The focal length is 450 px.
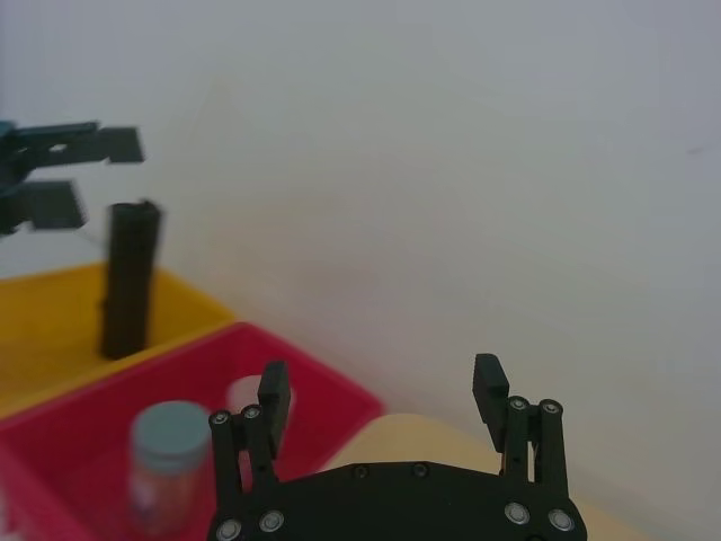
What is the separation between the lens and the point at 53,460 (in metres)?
0.324

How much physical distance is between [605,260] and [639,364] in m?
0.094

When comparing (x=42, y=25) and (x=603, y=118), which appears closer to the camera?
(x=603, y=118)

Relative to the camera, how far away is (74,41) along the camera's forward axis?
61.6 centimetres

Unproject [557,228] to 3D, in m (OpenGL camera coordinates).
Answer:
(0.171, 0.036, -0.386)

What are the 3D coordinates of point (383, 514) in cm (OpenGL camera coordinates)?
(0.5, -5.5, -10.0)

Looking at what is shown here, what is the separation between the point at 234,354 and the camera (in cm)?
46.9

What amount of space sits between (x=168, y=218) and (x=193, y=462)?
15.21 inches

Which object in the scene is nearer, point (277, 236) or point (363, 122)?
point (363, 122)

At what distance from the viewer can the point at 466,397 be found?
0.453 metres

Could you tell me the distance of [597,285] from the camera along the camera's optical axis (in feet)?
1.248

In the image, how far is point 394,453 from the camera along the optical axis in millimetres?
404

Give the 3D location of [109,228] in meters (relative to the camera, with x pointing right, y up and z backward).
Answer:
(-0.232, 0.038, -0.408)

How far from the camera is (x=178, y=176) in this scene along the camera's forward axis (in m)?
0.573

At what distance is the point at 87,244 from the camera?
27.18 inches

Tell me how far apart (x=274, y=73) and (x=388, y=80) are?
136 mm

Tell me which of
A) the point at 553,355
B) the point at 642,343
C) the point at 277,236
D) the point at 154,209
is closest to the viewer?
the point at 642,343

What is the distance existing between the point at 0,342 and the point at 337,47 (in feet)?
1.469

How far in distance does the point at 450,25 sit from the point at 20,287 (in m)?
0.483

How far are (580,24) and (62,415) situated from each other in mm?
494

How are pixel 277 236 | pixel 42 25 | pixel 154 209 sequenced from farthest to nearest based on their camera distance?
1. pixel 42 25
2. pixel 277 236
3. pixel 154 209

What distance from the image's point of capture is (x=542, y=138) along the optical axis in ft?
1.242

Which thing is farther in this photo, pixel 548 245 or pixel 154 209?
pixel 154 209
